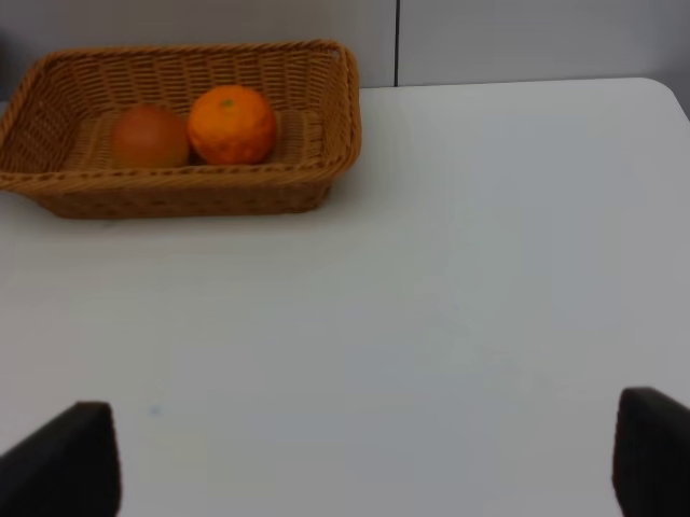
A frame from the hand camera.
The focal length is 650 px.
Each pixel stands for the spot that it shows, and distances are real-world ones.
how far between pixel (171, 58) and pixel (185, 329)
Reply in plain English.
I get 285 millimeters.

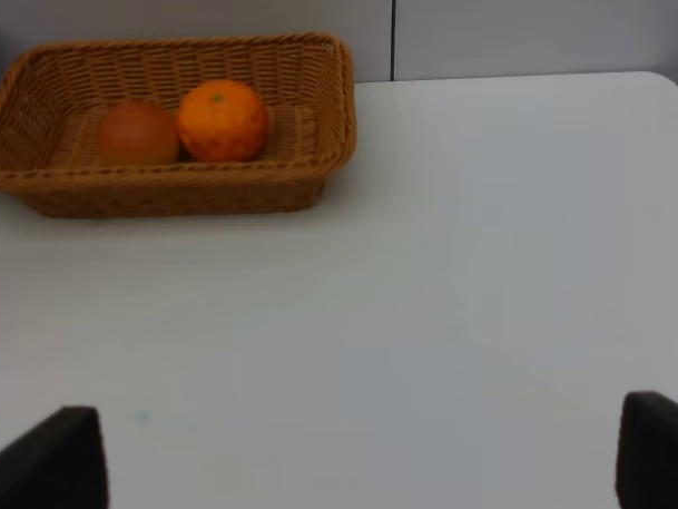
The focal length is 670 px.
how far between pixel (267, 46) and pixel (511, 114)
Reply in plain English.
I get 234 millimeters.

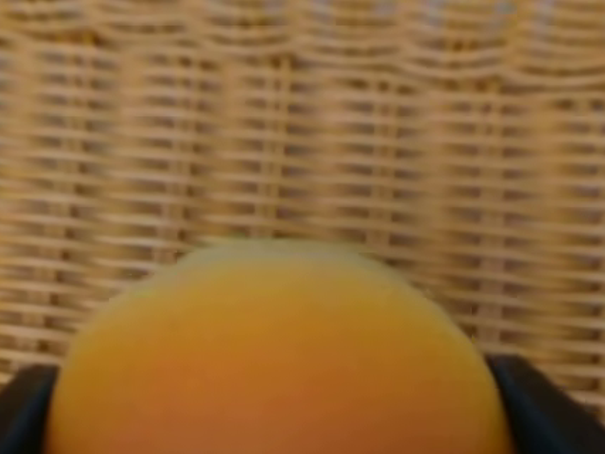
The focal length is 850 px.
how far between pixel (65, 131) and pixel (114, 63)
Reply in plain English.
I get 21 millimeters.

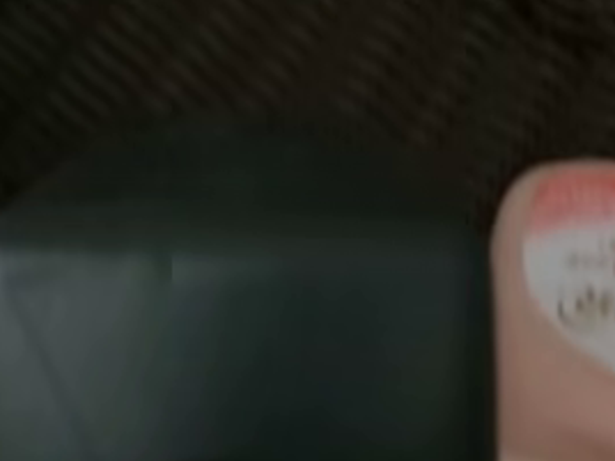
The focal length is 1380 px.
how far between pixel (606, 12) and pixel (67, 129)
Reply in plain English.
I get 144 millimeters.

